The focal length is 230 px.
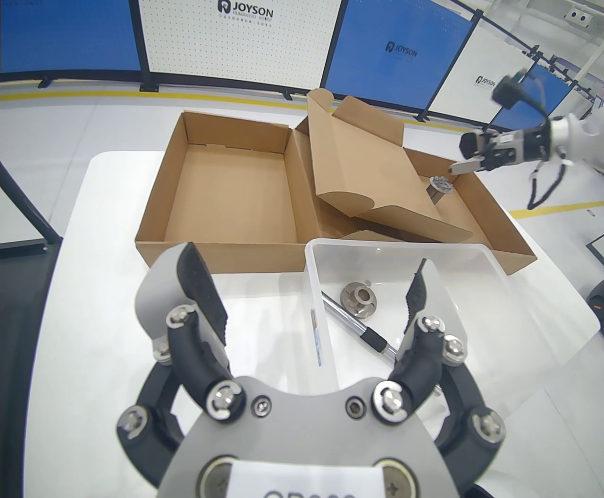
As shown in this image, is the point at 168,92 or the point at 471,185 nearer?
the point at 471,185

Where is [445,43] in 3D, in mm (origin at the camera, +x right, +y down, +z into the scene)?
(1352, -1870, 1856)

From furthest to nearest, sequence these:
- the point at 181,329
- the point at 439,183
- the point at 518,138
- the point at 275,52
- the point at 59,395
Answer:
the point at 275,52 > the point at 439,183 > the point at 518,138 > the point at 59,395 > the point at 181,329

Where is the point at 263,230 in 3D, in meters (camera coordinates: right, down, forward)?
(-0.056, -0.036, 0.398)

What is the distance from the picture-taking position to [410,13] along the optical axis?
1.617m

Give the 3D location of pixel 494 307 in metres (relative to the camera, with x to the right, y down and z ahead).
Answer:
(0.300, 0.085, 0.324)

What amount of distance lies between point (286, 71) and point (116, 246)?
210.9 centimetres

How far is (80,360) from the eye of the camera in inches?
9.78

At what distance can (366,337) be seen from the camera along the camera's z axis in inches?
12.01

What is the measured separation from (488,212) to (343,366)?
512 millimetres

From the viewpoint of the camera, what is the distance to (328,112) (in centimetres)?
48.8

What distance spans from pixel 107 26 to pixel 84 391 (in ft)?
6.934

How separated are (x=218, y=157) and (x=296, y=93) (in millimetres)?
1941

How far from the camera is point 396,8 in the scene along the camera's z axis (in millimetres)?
1571

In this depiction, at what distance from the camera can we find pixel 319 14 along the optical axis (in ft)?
4.994

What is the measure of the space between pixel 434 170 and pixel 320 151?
409 mm

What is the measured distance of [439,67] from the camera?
6.701 feet

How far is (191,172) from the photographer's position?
43.5 centimetres

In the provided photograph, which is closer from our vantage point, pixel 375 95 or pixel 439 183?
pixel 439 183

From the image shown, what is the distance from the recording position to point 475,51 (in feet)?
6.485

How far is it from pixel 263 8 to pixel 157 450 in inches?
86.96

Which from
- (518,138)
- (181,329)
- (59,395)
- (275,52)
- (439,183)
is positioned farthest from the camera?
(275,52)

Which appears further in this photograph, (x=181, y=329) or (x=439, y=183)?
(x=439, y=183)
